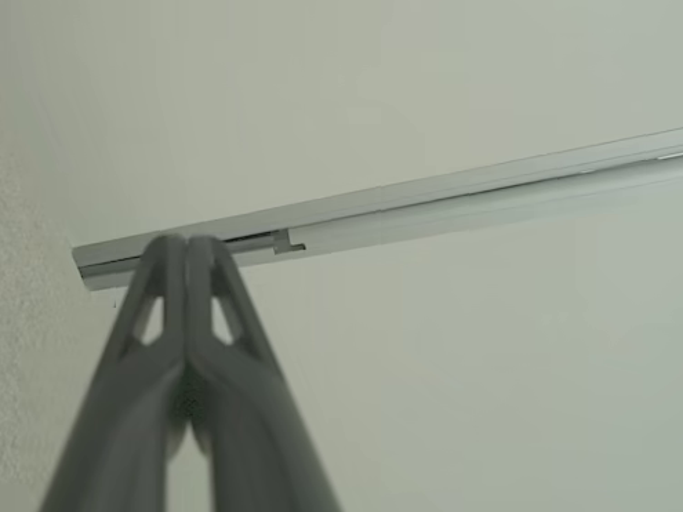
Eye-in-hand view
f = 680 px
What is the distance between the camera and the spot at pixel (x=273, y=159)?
71.0 cm
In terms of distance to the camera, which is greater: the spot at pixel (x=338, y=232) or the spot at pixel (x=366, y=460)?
the spot at pixel (x=366, y=460)
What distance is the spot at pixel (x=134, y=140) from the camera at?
68.4 cm
